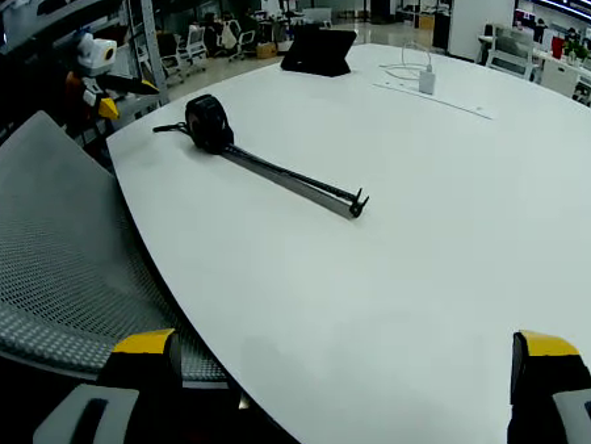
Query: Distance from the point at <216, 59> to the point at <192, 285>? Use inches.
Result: Around 228.7 inches.
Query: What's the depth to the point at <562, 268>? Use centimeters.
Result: Around 18.3 centimeters.
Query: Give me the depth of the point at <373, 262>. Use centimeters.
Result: Around 23.8 centimeters.
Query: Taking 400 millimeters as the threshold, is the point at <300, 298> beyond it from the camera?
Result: No.
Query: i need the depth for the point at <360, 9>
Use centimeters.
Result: Around 508.7 centimeters.
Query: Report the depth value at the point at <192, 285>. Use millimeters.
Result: Around 245 millimeters.
